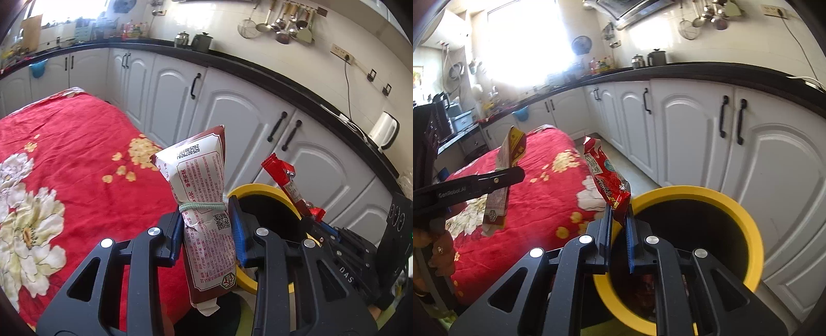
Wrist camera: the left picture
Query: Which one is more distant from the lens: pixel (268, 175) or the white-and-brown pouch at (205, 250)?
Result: Pixel (268, 175).
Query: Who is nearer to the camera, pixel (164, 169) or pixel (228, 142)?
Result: Pixel (164, 169).
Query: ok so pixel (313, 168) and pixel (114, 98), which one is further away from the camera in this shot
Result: Pixel (114, 98).
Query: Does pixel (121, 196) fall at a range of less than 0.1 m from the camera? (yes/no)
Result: No.
